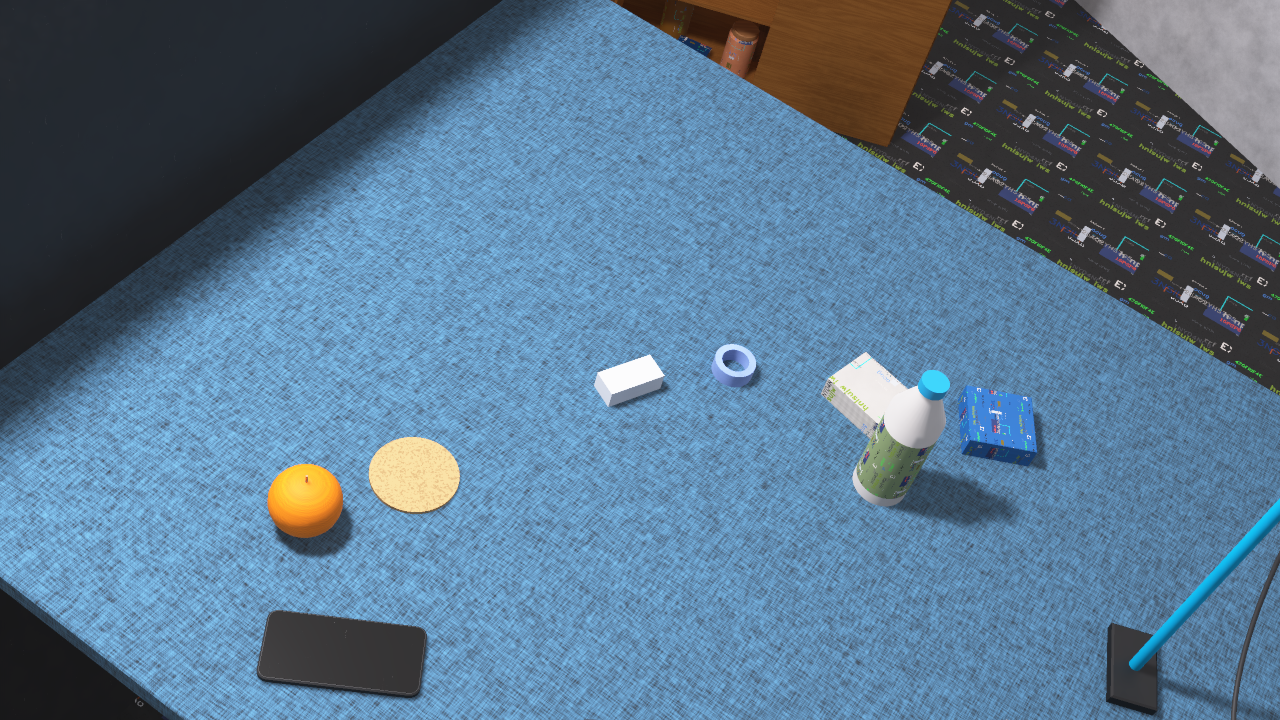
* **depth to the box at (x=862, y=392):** 5.8 feet
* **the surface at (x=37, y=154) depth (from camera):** 4.8 feet
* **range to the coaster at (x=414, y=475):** 5.3 feet
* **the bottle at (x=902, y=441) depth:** 5.3 feet
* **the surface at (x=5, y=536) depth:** 4.9 feet
